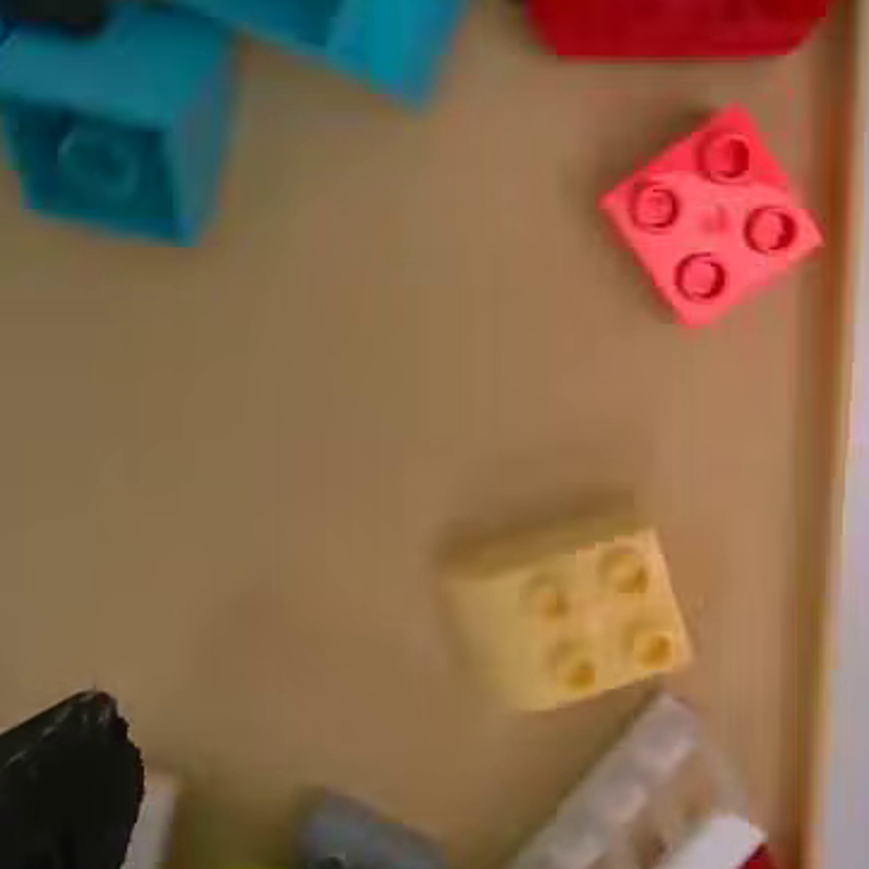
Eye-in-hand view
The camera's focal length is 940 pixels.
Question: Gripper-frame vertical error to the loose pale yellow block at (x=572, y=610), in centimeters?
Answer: down: 5 centimeters

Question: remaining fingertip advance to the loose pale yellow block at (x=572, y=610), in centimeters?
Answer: ~9 centimeters

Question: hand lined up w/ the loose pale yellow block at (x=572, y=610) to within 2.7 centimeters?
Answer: nope

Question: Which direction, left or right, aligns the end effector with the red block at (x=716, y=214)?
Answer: right

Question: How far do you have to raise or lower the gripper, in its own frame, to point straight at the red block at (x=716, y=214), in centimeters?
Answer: up: 3 centimeters

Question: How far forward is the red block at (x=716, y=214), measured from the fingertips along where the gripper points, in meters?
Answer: ~0.11 meters

